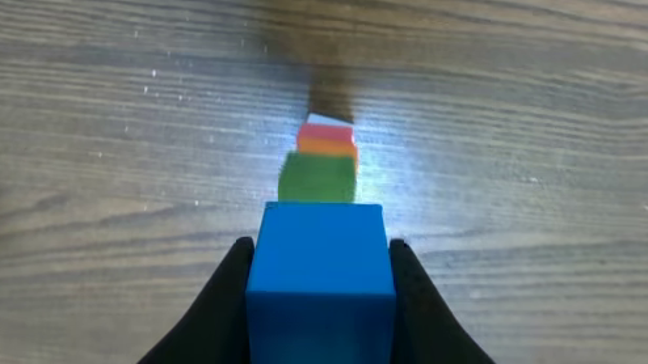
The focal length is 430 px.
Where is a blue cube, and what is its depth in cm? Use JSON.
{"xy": [322, 291], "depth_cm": 7.4}
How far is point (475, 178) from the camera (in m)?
0.24
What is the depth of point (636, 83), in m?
0.23
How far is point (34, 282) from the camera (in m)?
0.28
